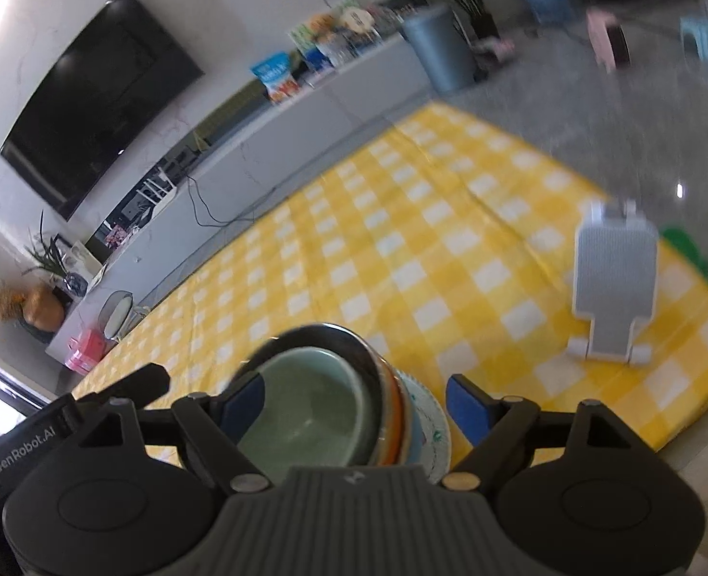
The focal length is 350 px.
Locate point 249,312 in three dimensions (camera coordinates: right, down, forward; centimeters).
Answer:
(-13.7, 3.2, 46.2)

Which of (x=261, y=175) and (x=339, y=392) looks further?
(x=261, y=175)

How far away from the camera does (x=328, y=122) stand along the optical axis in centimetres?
155.4

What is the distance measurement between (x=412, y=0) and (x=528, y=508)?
2066mm

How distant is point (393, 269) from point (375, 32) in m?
1.590

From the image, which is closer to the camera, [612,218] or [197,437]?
[197,437]

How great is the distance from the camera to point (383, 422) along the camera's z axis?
0.508ft

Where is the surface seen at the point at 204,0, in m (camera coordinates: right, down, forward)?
(-0.706, -1.365, 1.190)

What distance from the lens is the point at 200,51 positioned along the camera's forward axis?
1.359 meters

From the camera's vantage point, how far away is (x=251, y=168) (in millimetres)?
1605

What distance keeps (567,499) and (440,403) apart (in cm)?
21.8

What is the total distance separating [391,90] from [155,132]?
1.214m

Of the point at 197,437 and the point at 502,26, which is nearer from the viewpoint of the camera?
the point at 197,437

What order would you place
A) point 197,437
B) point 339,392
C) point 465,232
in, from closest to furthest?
point 197,437 < point 339,392 < point 465,232

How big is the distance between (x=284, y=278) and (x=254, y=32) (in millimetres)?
1578

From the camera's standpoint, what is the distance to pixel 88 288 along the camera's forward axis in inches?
70.09

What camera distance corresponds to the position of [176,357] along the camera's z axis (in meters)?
0.502

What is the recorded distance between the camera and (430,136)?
48.8 centimetres

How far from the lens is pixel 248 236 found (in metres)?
0.599

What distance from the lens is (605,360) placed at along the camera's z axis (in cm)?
20.3

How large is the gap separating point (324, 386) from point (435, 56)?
5.046 feet

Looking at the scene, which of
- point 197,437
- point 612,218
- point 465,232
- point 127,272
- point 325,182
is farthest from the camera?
point 127,272

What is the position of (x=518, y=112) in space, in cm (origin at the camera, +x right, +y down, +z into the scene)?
(58.2, -62.4, 107.6)
